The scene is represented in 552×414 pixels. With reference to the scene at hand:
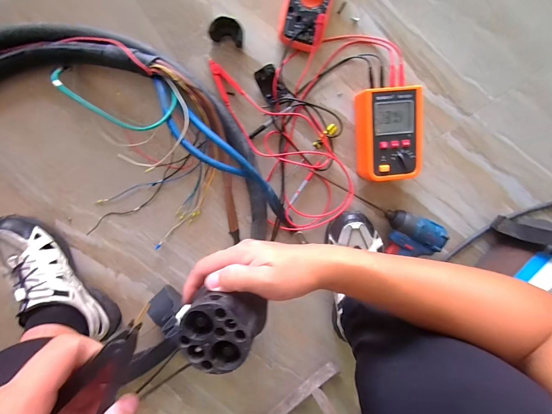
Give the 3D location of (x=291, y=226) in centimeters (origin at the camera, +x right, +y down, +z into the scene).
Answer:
(3.1, 3.9, 57.1)

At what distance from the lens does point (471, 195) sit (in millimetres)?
609

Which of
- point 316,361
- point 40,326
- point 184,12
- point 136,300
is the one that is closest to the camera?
point 40,326

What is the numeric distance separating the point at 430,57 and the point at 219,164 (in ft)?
1.50

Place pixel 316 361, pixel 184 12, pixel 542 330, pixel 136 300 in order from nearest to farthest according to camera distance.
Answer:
pixel 542 330 < pixel 184 12 < pixel 136 300 < pixel 316 361

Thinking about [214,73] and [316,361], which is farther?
[316,361]

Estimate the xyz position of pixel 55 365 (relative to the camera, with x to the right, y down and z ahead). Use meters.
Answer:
(-0.123, 0.089, 0.162)

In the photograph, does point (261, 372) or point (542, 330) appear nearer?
point (542, 330)

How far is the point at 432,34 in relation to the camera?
0.56 metres

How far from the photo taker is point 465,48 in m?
0.57

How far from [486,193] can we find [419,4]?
400 millimetres

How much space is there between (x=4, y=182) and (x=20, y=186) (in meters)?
0.02

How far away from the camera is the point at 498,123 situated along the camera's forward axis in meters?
0.59

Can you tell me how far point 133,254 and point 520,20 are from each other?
880 mm

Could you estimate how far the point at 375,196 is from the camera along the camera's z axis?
59.3 centimetres

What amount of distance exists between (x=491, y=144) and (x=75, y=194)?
0.82 m

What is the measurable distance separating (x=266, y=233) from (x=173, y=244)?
0.601 ft

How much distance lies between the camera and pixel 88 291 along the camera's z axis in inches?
21.24

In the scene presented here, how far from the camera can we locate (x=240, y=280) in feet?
0.83

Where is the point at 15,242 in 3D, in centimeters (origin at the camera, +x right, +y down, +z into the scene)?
(-43.5, 5.9, 48.6)

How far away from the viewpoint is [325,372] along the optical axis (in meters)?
0.63

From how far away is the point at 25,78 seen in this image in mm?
496

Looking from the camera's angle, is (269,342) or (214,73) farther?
(269,342)
